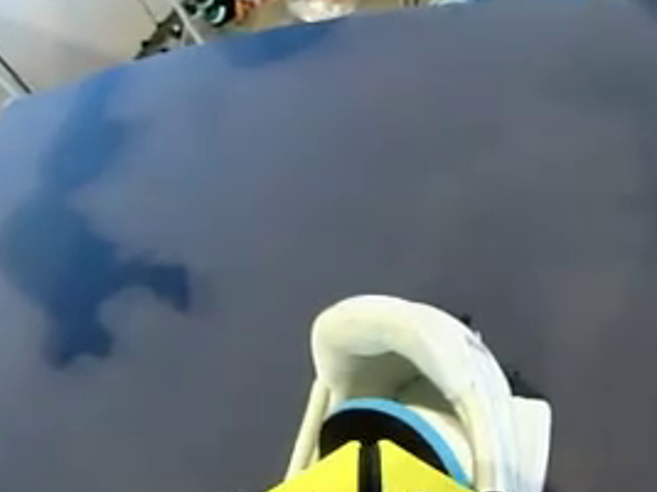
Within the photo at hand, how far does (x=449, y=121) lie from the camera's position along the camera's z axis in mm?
347

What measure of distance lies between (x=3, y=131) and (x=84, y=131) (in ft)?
0.96

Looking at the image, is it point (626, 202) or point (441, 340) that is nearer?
point (441, 340)

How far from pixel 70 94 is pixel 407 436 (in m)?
0.71

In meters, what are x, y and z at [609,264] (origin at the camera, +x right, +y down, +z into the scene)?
(0.147, 0.010, 0.246)

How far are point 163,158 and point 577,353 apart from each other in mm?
381

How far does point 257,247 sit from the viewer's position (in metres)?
0.35

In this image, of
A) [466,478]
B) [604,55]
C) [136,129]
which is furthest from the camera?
[136,129]

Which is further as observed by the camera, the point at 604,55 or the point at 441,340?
the point at 604,55

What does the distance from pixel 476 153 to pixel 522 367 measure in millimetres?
147

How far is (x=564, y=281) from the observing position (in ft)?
0.83

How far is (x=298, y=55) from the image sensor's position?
0.47 meters

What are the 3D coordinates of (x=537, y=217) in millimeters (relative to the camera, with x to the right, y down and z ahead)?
(119, -16, 279)

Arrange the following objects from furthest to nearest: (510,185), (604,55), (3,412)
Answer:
(3,412) > (604,55) > (510,185)

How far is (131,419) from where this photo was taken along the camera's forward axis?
1.022ft

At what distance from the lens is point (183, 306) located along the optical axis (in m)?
0.35

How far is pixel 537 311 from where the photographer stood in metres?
0.25

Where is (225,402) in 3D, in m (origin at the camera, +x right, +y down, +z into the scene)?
(-0.062, 0.091, 0.293)

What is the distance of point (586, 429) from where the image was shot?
0.681 feet

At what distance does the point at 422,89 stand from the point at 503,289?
181 mm

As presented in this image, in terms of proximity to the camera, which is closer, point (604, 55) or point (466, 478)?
point (466, 478)

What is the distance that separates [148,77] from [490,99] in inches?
16.33

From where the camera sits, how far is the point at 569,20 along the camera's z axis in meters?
0.36
